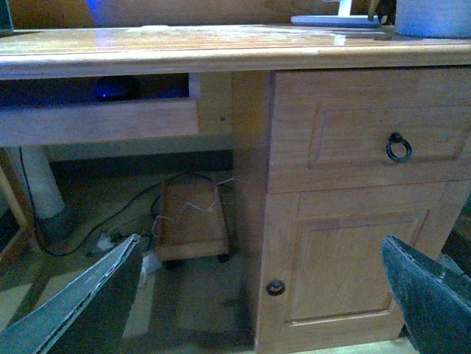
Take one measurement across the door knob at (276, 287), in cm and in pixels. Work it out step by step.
Physical size: about 4.2 cm
Edges: (269, 295), (282, 281)
Size in the image = sqrt((282 - 269)^2 + (295 - 281)^2) = 19 px
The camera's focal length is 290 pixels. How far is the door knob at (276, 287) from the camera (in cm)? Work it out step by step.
Depth = focal length * physical size / size in the image = 290 * 4.2 / 19 = 64.1 cm
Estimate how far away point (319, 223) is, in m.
0.541
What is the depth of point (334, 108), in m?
0.418
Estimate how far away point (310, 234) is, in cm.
55.4
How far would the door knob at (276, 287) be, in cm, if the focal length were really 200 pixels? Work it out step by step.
Depth = focal length * physical size / size in the image = 200 * 4.2 / 19 = 44.2 cm
